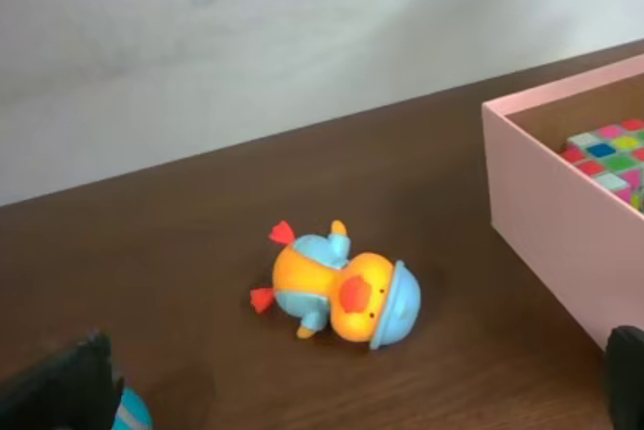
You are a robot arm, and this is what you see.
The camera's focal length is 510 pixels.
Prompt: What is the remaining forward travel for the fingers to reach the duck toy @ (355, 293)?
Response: 0.162 m

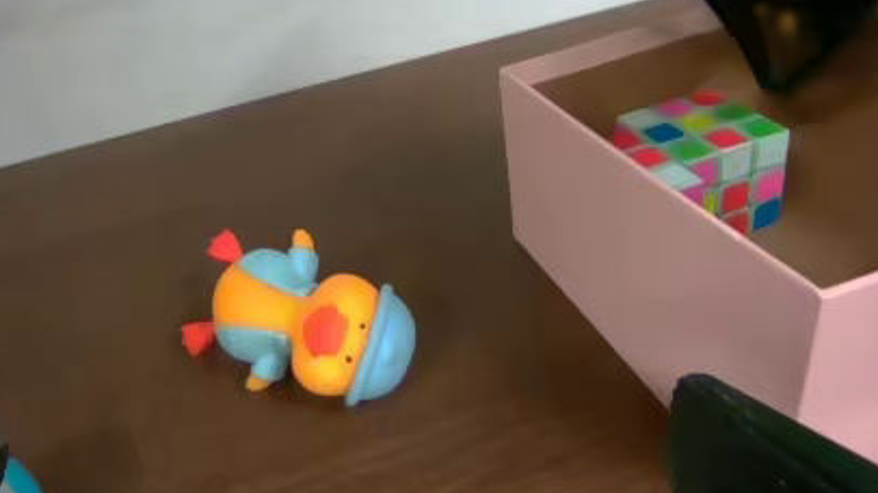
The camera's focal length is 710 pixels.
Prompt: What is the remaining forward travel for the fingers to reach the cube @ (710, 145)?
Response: 0.227 m

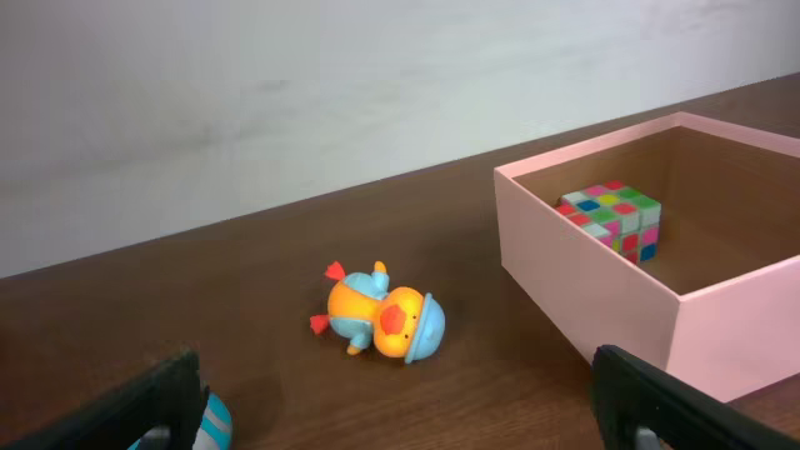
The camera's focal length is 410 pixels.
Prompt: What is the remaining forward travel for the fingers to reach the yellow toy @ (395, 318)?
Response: 0.162 m

